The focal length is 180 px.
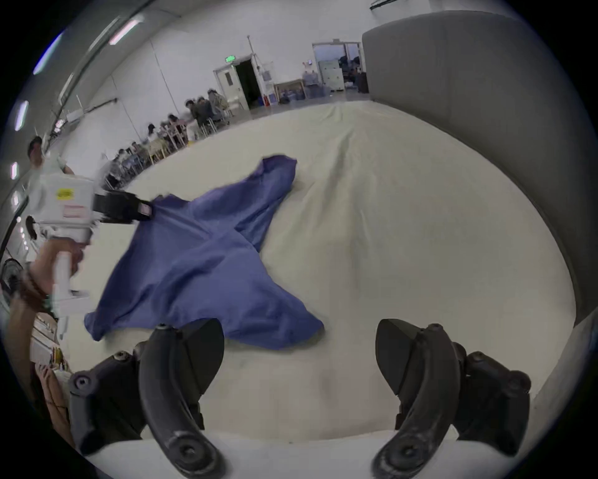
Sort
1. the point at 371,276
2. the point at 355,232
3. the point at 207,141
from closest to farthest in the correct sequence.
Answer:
the point at 371,276, the point at 355,232, the point at 207,141

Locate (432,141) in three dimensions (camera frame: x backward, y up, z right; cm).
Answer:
(-37.8, 29.5, 40.1)

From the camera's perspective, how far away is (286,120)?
2.444 ft

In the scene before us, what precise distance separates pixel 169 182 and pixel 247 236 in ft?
1.95

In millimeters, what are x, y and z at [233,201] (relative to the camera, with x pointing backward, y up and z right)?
(-292, 67, -114)

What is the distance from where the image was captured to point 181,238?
28.7cm

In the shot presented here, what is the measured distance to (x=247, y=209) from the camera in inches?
11.50

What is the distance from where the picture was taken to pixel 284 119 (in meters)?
0.77

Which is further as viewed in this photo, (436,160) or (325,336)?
(436,160)

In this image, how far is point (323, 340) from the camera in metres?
0.16

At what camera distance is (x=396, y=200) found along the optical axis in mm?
253

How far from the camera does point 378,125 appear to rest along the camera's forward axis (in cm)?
50.1

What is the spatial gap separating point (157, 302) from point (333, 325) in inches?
9.99

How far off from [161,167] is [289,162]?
1104mm

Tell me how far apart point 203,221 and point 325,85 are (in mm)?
6356

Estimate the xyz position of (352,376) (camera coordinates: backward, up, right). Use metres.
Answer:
(-0.127, -0.126, 0.049)

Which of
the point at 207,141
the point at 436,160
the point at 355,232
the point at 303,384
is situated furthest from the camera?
the point at 207,141

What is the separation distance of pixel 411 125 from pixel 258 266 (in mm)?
703

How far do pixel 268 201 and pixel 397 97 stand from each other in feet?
2.95

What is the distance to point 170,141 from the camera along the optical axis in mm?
3860

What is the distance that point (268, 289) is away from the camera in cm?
18.6

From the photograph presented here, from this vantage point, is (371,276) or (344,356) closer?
(344,356)

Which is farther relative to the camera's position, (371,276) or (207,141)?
(207,141)
